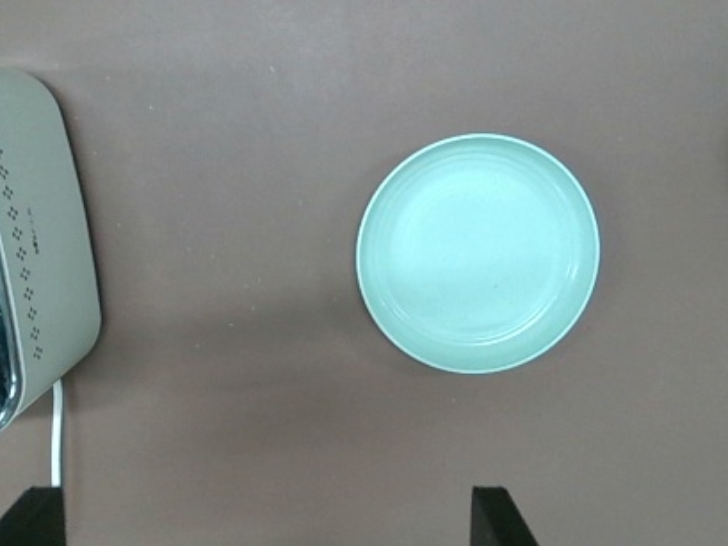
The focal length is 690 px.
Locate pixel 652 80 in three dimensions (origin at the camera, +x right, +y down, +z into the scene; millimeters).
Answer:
(237, -159, 577)

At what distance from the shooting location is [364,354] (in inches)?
23.83

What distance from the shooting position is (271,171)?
1.875ft

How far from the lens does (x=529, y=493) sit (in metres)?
0.638

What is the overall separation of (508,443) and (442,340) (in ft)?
0.379

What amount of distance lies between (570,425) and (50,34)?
0.556m

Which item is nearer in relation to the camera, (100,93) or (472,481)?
(100,93)

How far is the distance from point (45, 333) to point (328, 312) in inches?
9.21

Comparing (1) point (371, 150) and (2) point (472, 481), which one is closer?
(1) point (371, 150)

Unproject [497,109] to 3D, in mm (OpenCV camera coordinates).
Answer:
(110, -136, 574)

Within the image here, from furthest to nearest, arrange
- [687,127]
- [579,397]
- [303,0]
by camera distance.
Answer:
[579,397], [687,127], [303,0]

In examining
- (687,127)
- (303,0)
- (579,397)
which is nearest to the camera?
(303,0)

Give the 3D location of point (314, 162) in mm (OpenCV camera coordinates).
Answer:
(-42, -93, 573)

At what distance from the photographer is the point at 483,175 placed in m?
0.577

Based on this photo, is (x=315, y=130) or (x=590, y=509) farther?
(x=590, y=509)

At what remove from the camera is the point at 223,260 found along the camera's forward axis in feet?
1.912

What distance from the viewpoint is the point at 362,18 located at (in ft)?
1.815

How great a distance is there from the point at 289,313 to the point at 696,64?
39.7 centimetres

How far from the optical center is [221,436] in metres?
0.611

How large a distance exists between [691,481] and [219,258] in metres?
0.464

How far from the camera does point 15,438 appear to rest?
1.965ft

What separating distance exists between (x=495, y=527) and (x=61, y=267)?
0.435 metres

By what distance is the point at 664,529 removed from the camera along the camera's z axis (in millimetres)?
651
